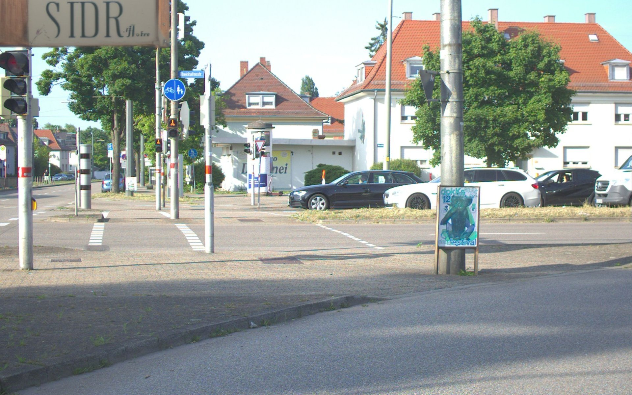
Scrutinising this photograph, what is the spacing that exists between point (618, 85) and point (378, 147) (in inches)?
636

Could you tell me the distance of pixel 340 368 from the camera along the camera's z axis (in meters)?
8.74

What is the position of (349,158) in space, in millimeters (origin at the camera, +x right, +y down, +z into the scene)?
(2405, -2346, 77129)

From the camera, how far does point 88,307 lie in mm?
11273

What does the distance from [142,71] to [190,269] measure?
4625 centimetres

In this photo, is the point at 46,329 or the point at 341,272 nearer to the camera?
the point at 46,329

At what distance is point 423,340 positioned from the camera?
33.6ft

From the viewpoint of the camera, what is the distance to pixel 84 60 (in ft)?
228

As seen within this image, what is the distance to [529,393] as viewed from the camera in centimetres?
782

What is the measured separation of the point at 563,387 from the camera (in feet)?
26.7

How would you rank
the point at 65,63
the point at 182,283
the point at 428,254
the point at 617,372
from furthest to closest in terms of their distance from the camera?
the point at 65,63 > the point at 428,254 > the point at 182,283 > the point at 617,372

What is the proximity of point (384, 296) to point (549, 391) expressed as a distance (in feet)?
18.0

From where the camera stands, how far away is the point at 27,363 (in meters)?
7.97

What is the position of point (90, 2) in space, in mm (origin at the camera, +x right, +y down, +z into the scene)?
(-3167, -2693, 16002)

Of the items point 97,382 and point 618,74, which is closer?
point 97,382

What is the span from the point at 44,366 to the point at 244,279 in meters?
7.38

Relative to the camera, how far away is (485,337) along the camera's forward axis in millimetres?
10525

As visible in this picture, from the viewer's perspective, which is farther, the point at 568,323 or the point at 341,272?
the point at 341,272

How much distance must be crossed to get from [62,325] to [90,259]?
28.0 ft

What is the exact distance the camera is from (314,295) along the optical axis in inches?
519

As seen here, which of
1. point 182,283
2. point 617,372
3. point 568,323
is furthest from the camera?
point 182,283

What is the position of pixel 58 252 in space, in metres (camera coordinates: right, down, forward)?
(-4.41, 1.02, 19.48)

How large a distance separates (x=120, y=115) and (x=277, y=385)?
60.7 m
